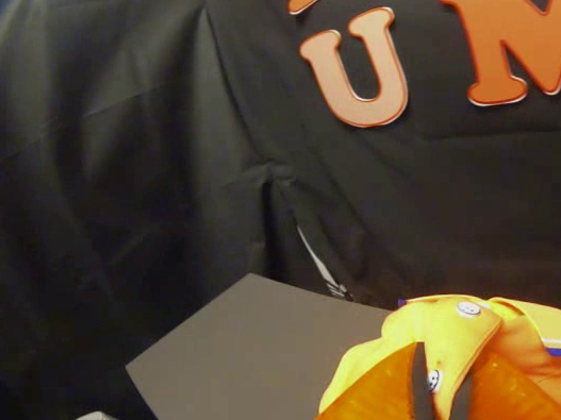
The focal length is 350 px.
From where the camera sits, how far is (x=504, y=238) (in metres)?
0.669

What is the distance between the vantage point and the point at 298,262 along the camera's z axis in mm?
1356

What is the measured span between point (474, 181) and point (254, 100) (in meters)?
0.817

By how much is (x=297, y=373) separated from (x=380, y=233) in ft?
2.271

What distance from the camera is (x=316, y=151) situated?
41.37 inches

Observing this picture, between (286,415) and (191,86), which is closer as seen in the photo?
(286,415)

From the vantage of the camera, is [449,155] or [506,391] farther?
[449,155]

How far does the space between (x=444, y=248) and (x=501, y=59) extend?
56.1cm

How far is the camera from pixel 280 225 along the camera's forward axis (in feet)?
4.359

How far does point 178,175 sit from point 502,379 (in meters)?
1.175

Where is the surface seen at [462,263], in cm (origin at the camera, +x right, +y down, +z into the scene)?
(45.8, 16.3, 79.9)

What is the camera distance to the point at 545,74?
445 millimetres

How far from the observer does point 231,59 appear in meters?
1.191

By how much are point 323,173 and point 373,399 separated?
1.018 meters

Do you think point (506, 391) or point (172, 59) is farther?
point (172, 59)

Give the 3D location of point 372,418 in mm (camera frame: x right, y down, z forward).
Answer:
(19, 71, 85)

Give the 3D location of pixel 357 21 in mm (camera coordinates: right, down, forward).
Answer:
(135, -523, 730)

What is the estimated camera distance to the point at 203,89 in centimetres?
117.6

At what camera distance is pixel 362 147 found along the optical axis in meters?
0.895

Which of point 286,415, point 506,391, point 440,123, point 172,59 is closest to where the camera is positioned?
point 506,391

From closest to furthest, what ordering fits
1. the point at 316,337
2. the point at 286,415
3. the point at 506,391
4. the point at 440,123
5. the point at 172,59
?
the point at 506,391, the point at 286,415, the point at 316,337, the point at 440,123, the point at 172,59

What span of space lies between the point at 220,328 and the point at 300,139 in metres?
0.756

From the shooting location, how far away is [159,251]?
3.730ft
